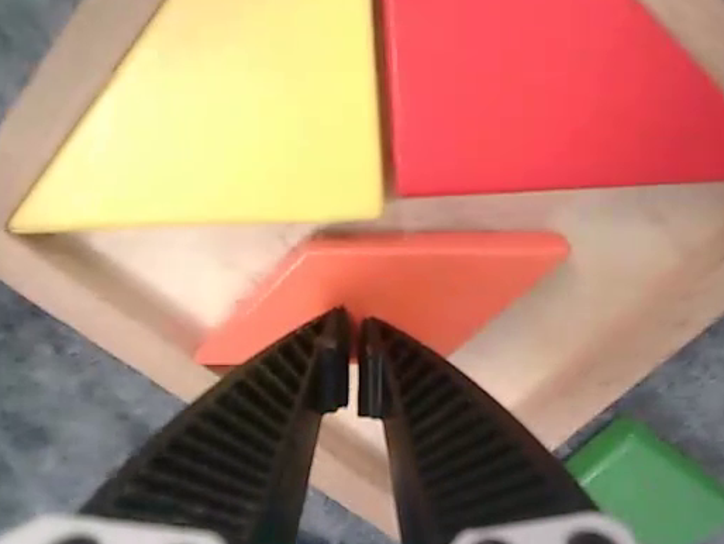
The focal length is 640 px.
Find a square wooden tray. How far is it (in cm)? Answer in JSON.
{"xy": [666, 257], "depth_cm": 12.6}
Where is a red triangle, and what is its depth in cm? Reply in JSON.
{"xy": [535, 81], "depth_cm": 10.7}
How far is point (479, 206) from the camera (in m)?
0.124
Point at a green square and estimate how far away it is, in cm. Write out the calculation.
Pixel: (638, 479)
Edges: (595, 436), (704, 538)
Span in the image = sqrt((704 - 595)**2 + (538 - 436)**2) = 149 px
Real span ~ 3.5 cm
Depth = focal length * real span / span in the image = 640 * 3.5 / 149 = 15.0 cm
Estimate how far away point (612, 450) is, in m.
0.140
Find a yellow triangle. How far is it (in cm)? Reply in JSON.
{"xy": [235, 116], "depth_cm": 11.1}
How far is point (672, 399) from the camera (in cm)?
14.2
